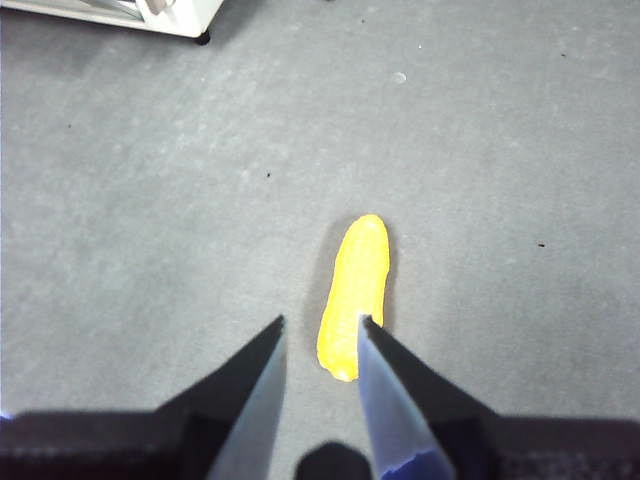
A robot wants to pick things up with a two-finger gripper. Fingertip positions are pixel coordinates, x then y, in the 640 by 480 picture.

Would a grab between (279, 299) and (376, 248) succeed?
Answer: No

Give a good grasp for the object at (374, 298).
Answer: [[319, 288], [396, 304]]

